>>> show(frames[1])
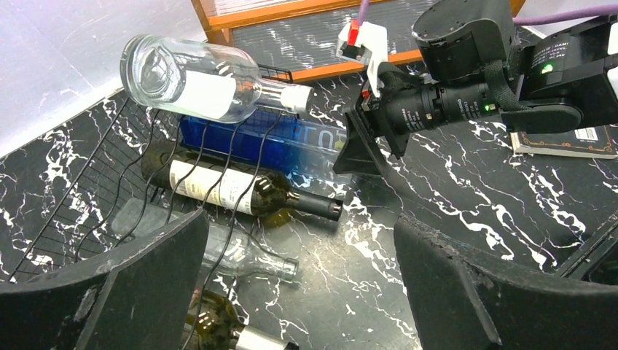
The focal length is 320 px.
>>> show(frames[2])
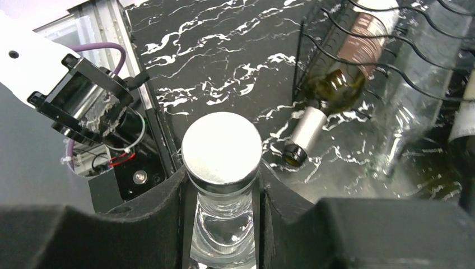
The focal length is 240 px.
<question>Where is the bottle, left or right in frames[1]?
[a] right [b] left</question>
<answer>[b] left</answer>
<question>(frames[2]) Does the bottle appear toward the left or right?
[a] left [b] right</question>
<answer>[b] right</answer>
